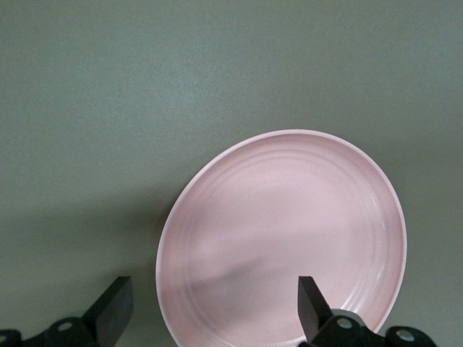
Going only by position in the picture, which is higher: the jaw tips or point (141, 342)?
The jaw tips.

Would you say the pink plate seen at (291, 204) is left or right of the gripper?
Right.

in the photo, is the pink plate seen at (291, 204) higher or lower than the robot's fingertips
Higher.

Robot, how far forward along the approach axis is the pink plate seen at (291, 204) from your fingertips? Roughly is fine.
Approximately 0.06 m.

